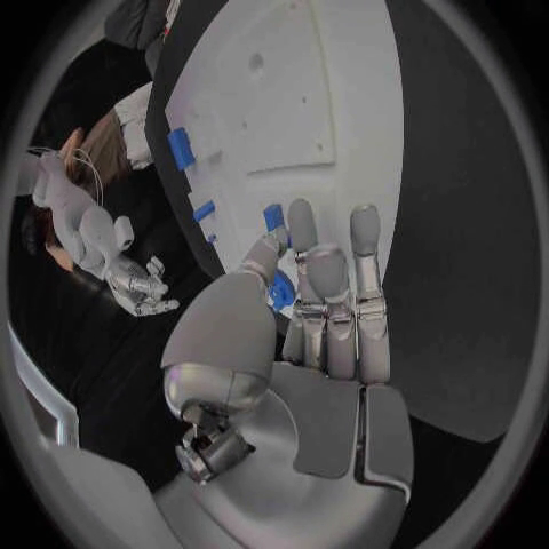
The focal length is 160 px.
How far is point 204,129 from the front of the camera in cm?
15.6

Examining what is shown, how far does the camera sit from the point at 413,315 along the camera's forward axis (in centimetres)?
12.4

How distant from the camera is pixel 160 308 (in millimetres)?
280

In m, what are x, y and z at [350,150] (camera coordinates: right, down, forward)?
(0.051, -0.071, 0.092)

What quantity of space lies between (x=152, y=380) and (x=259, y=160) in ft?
3.539

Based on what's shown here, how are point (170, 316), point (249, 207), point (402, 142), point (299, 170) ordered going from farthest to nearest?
1. point (170, 316)
2. point (249, 207)
3. point (299, 170)
4. point (402, 142)

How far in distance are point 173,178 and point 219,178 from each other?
0.291 metres

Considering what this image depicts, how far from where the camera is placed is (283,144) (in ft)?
0.389

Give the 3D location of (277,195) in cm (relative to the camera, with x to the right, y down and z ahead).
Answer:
(0.0, -6.8, 16.1)

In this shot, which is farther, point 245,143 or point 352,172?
point 245,143

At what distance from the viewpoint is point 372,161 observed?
0.087m

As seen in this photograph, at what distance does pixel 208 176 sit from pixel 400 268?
10.90 inches

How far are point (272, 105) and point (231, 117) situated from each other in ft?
0.195

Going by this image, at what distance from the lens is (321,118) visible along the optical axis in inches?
3.44

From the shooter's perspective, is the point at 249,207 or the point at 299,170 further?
the point at 249,207

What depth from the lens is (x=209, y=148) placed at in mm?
166

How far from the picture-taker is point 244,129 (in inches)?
5.25
